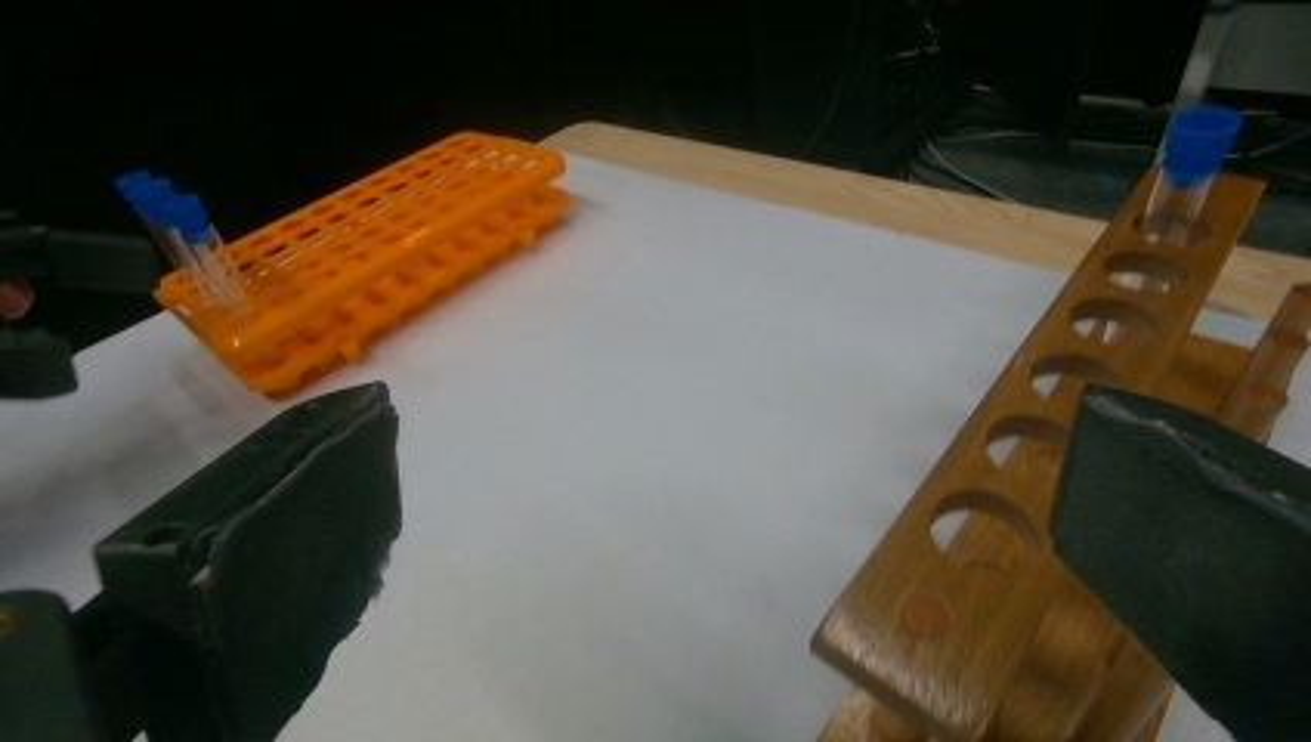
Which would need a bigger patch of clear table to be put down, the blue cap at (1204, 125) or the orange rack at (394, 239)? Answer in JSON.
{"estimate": "the orange rack"}
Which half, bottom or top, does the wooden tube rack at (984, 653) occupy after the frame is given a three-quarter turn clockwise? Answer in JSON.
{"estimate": "top"}
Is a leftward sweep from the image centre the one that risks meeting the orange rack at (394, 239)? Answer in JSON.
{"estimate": "yes"}
